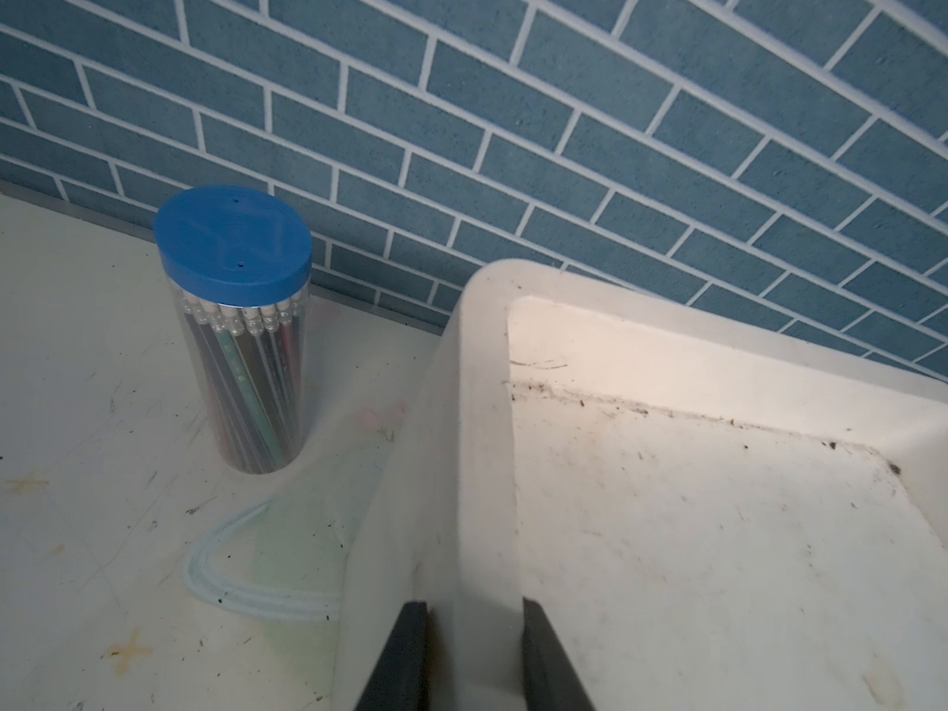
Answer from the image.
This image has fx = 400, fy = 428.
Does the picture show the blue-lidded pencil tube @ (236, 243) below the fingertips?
No
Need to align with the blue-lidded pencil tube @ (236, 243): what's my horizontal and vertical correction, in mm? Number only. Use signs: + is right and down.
-112, -57
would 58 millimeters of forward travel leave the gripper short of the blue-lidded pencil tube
Yes
